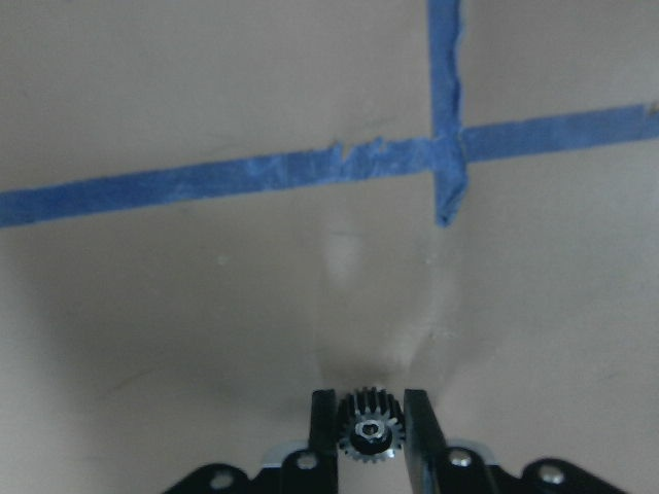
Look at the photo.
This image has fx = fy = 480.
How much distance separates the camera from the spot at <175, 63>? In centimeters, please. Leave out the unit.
14.0
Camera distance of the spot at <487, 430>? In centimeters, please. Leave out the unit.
18.2
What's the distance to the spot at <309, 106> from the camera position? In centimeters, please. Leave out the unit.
14.4
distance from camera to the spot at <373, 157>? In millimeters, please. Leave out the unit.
149
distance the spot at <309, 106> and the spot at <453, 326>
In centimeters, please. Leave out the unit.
9.0
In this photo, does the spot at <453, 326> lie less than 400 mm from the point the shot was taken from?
Yes.
